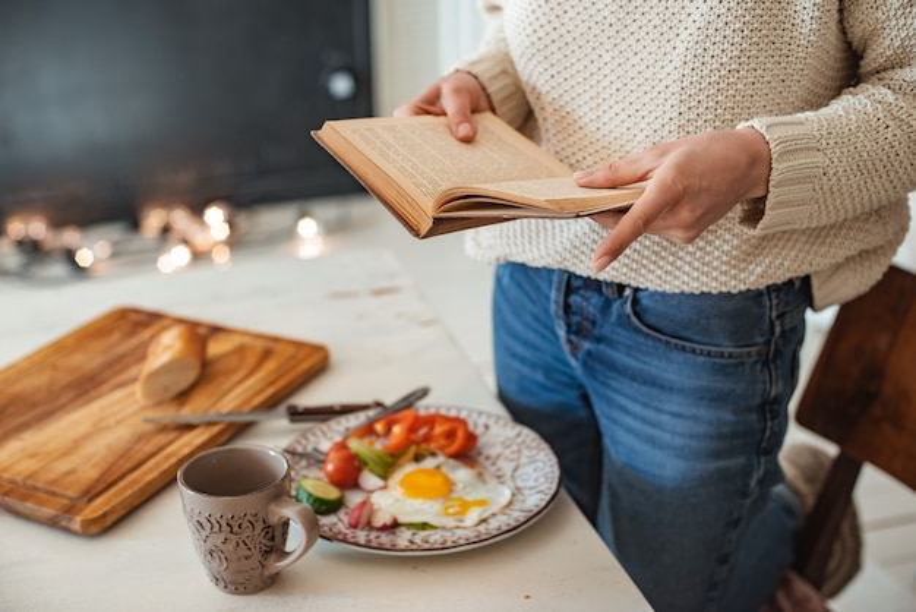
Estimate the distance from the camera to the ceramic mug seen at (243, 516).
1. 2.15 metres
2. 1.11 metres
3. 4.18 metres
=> 2
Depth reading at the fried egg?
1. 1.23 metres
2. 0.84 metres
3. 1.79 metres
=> 1
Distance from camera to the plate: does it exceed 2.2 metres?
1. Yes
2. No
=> 2
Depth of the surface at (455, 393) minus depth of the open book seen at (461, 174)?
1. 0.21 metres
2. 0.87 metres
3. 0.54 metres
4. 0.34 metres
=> 1
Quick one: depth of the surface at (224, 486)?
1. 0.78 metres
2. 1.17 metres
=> 2
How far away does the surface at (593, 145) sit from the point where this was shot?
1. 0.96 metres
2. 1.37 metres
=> 2
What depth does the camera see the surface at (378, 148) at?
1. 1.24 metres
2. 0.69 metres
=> 1
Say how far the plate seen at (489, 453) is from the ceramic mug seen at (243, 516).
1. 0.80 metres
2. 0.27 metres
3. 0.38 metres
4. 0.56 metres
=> 2
